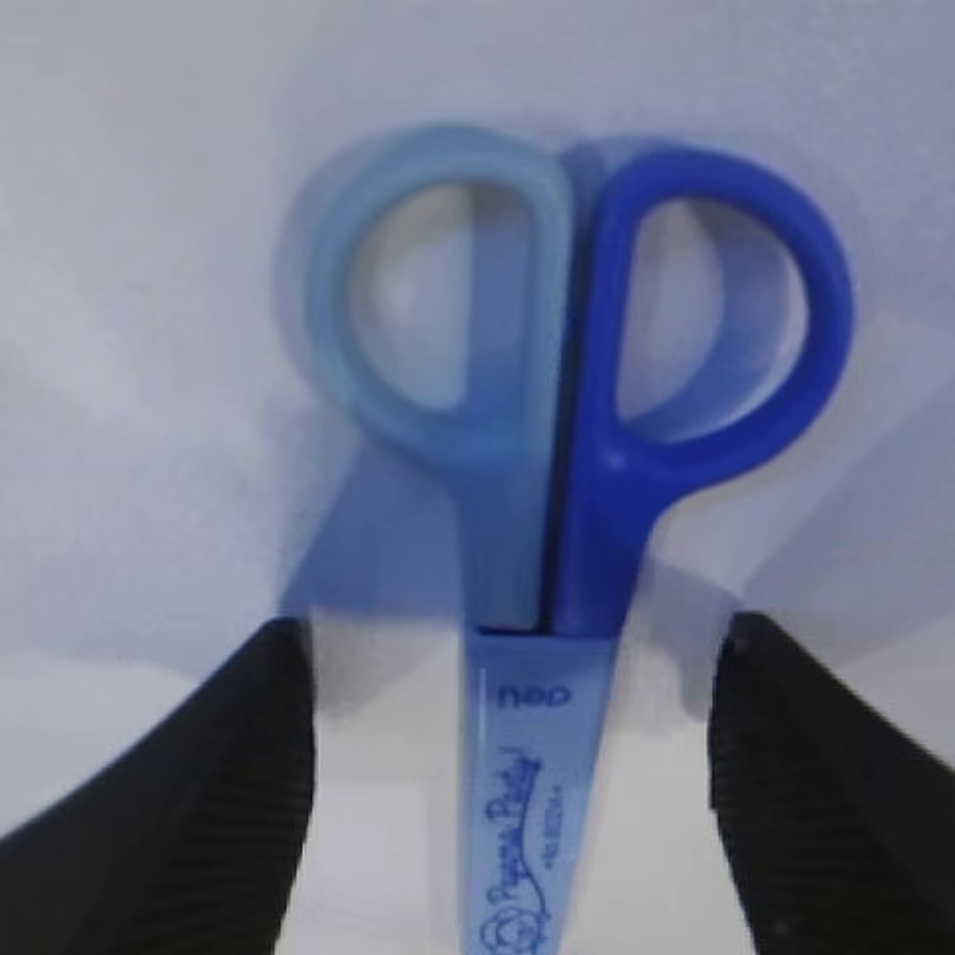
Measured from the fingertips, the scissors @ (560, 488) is 2.7 centimeters away.
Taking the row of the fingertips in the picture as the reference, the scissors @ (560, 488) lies above it.
